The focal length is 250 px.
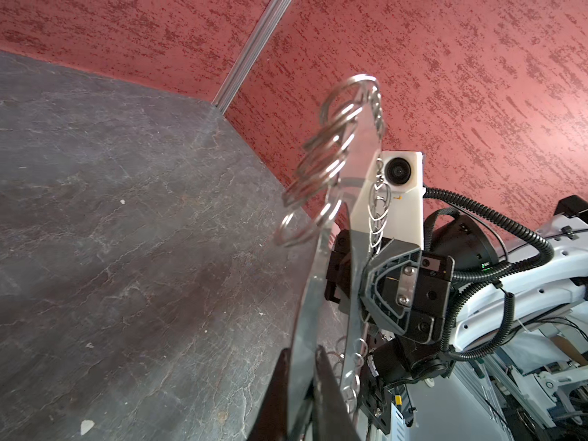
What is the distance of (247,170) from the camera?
0.653m

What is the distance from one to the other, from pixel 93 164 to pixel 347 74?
1.998 feet

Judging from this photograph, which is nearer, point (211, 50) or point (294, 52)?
point (211, 50)

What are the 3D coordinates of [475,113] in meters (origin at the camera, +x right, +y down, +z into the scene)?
(0.437, -0.241, 0.579)

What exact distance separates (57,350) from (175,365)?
99 millimetres

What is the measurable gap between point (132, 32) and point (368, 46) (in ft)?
1.764

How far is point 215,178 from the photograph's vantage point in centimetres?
53.5

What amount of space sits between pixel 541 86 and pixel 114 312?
2.800 ft

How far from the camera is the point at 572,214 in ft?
1.005

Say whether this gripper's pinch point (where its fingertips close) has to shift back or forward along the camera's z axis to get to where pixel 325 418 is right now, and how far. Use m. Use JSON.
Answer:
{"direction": "back", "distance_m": 0.032}

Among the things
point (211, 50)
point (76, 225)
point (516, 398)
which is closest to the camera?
point (76, 225)

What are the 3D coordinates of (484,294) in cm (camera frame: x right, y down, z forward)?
(24.7, 9.0, 31.3)

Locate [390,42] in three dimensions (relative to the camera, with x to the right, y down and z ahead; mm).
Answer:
(246, -420, 616)

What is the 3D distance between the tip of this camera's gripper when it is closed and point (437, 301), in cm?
14.8

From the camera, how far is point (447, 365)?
38.5cm

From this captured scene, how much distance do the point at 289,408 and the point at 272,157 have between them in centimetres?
78.7

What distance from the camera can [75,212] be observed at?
300mm

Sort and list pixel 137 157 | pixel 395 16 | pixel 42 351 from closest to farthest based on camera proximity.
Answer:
1. pixel 42 351
2. pixel 137 157
3. pixel 395 16

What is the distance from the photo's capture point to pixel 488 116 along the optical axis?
0.570 metres

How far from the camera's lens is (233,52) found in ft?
2.363

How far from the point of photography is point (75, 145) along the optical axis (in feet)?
1.166

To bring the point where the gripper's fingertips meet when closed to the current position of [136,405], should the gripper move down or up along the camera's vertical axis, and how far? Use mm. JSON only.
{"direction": "down", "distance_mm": 105}

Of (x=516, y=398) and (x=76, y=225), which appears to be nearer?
(x=76, y=225)

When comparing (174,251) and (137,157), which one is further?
(137,157)

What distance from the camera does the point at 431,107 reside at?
0.611 meters

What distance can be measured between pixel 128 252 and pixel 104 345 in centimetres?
10.5

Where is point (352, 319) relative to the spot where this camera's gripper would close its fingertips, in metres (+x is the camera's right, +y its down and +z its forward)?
(0.033, 0.005, 0.055)
